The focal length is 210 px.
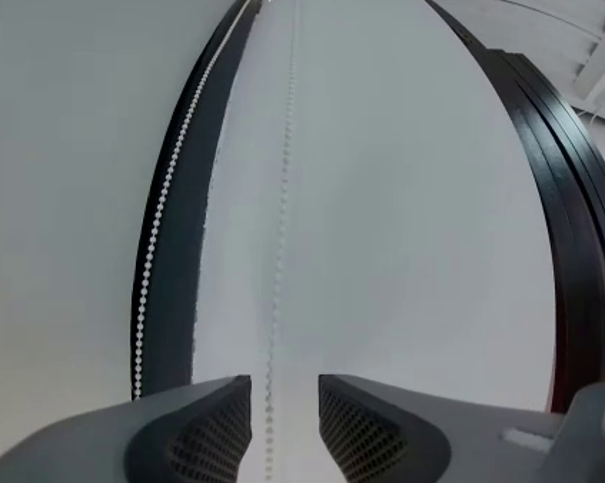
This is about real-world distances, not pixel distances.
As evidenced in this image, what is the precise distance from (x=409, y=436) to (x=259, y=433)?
13.1cm

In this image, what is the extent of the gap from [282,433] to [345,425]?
9.0 centimetres

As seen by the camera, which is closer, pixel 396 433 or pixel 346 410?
pixel 396 433

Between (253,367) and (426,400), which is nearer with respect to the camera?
(426,400)

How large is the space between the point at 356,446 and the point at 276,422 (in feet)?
0.307

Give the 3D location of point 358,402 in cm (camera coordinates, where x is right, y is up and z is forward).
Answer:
(2.1, -5.6, 6.3)

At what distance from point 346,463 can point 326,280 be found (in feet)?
0.354

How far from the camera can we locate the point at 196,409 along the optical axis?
0.053m

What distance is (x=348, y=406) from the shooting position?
0.067 metres

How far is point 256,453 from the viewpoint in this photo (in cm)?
11.2

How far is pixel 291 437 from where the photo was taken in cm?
11.7

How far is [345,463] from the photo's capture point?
58 millimetres

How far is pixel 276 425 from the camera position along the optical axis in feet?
0.395

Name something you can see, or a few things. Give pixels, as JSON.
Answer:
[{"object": "white bead chain", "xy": [283, 197]}]

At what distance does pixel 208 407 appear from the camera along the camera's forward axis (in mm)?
56

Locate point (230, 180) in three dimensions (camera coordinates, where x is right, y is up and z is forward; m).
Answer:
(-0.063, 0.056, 0.185)

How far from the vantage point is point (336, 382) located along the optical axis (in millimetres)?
79
